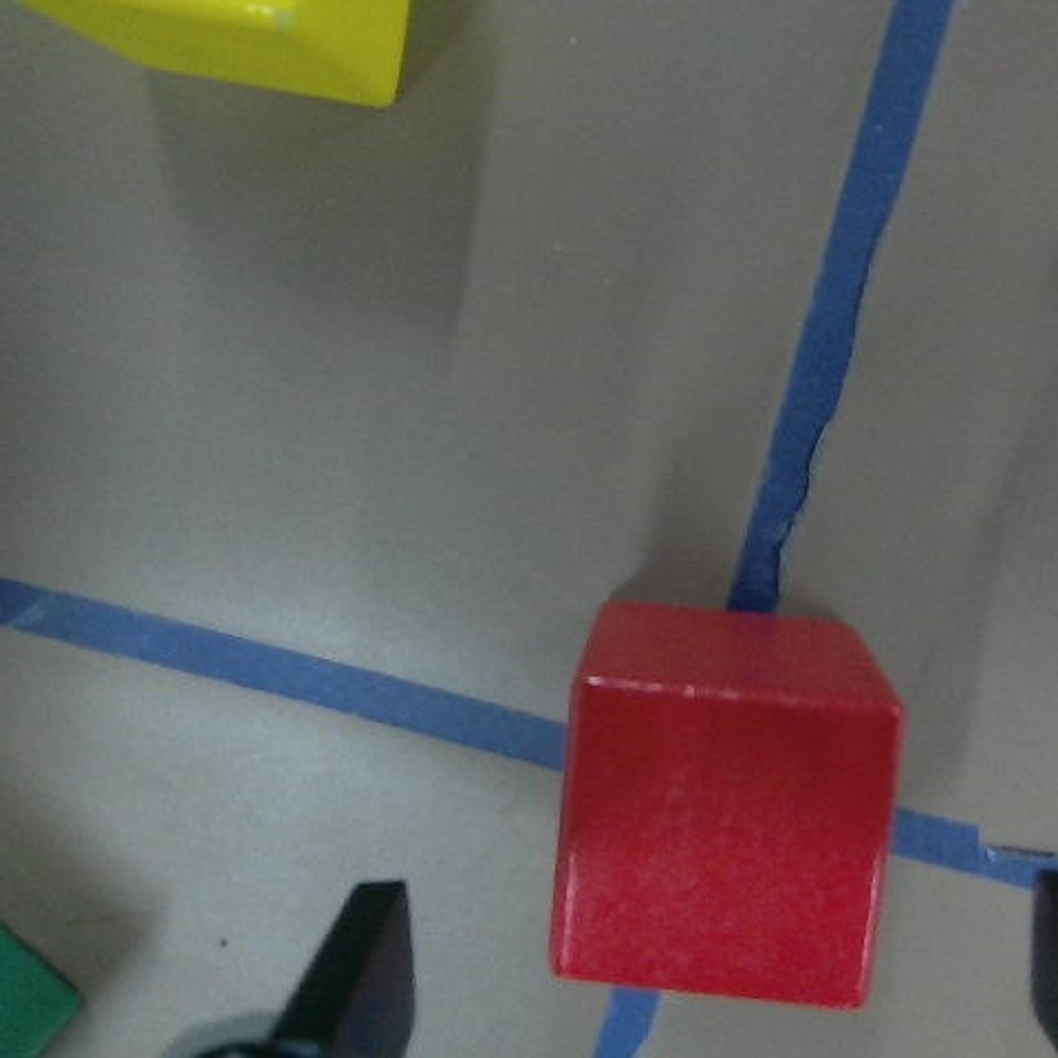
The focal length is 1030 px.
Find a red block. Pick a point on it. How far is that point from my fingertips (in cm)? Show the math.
Where the fingertips would meet: pixel (714, 898), depth ~ 16.0 cm
Red block: pixel (735, 737), depth ~ 15.0 cm
Forward = object depth - fingertip depth = 15.0 - 16.0 = -1.0 cm
Right of the fingertips ~ 0.2 cm
Down from the fingertips ~ -2.7 cm
Total distance = sqrt(forward**2 + right**2 + down**2) = sqrt((-1.0)**2 + 0.2**2 + (-2.7)**2) = 2.9 cm
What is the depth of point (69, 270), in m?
0.194
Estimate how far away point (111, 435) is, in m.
0.199
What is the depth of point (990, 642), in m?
0.194
